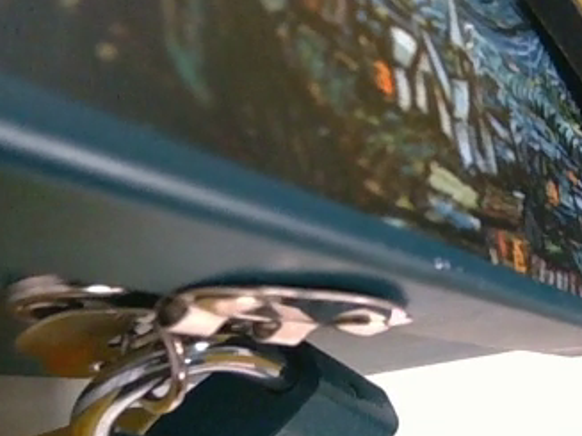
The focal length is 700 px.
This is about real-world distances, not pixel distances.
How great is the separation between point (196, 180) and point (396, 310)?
0.084ft

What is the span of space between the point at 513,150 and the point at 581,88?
0.029 metres

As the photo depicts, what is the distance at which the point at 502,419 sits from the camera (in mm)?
220

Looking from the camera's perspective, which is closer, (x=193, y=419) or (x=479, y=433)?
(x=193, y=419)

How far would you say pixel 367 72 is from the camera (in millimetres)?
58

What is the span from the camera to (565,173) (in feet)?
0.270

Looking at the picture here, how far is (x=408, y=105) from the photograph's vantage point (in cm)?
6.1

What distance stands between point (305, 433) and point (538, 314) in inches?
1.10

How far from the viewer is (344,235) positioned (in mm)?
52

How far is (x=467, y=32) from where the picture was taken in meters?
0.072

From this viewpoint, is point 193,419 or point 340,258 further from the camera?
point 193,419

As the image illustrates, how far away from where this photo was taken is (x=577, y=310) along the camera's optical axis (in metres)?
0.076

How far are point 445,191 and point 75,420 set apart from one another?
0.041 m

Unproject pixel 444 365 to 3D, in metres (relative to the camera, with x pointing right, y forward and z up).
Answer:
(0.044, 0.200, -0.043)

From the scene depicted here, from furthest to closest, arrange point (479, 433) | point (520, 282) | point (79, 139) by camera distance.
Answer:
point (479, 433), point (520, 282), point (79, 139)

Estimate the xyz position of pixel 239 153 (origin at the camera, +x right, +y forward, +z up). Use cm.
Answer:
(-0.3, 4.6, 0.4)

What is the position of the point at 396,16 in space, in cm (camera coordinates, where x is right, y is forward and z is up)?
(1.0, 6.3, 1.8)

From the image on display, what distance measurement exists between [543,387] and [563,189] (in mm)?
195

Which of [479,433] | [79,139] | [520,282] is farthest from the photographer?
[479,433]

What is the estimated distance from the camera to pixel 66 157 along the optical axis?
1.57 inches

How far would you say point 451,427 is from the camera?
0.193 metres
